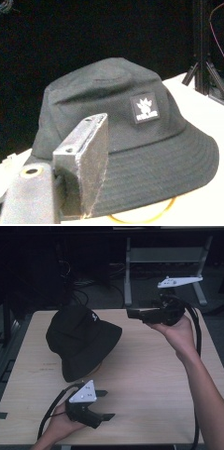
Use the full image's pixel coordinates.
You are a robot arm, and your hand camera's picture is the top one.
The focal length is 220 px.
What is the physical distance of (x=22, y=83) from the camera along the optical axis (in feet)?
3.698

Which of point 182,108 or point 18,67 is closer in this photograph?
point 182,108

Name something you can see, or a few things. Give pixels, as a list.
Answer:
- yellow ring (143, 218)

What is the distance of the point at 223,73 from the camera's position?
4.663 feet

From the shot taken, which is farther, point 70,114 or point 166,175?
point 70,114

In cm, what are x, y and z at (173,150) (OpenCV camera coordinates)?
(7.1, 4.4, 23.9)

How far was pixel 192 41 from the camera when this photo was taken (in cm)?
147.9

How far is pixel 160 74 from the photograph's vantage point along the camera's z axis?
4.939ft

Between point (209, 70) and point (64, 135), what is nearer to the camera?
point (64, 135)

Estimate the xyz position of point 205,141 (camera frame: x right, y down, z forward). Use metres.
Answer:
(0.137, 0.043, 0.299)

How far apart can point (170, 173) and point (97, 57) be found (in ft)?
3.608

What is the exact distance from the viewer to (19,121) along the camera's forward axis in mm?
1210

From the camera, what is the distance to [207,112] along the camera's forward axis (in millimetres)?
517

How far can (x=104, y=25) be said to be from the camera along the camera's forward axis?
1.168 m

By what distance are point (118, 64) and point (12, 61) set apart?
3.055 ft

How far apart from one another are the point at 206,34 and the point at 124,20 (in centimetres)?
54.5

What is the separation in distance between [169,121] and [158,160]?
0.188 feet

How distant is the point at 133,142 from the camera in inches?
9.40
